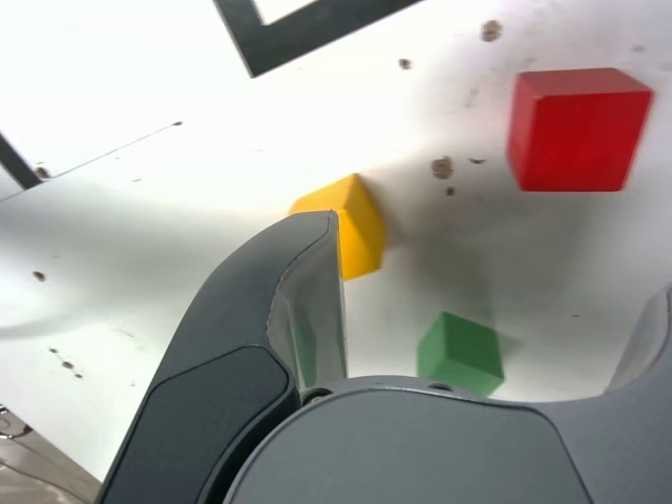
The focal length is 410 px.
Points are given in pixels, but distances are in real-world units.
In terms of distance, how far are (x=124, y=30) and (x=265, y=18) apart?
74 millimetres

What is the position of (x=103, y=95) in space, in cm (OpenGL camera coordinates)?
(-12.7, 8.7, -22.5)

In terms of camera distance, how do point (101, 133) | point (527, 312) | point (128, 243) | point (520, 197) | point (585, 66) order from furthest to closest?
point (128, 243) > point (527, 312) > point (101, 133) > point (520, 197) > point (585, 66)

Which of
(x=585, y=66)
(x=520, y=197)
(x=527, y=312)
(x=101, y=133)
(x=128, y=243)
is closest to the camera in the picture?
(x=585, y=66)

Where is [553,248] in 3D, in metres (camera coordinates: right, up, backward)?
(0.125, 0.002, -0.231)

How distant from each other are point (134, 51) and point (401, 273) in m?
0.193

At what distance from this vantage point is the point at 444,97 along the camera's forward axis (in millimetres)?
195

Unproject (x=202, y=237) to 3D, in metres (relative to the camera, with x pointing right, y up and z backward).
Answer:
(-0.087, 0.010, -0.272)

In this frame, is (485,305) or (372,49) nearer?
(372,49)

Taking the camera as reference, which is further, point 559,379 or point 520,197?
point 559,379

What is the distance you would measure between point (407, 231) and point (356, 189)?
4.4cm

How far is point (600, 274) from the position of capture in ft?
0.772

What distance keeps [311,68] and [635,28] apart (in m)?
0.138

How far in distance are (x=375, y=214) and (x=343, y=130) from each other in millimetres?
50

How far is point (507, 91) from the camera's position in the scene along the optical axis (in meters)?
0.188

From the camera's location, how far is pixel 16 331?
37.8cm

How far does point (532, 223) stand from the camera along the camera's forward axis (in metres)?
0.224

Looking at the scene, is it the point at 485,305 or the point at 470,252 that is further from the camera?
the point at 485,305

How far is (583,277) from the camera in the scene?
23.8 cm

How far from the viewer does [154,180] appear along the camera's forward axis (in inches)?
9.92

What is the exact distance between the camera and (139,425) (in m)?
0.065

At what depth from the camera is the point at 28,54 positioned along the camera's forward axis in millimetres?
219

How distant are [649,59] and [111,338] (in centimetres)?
40.7
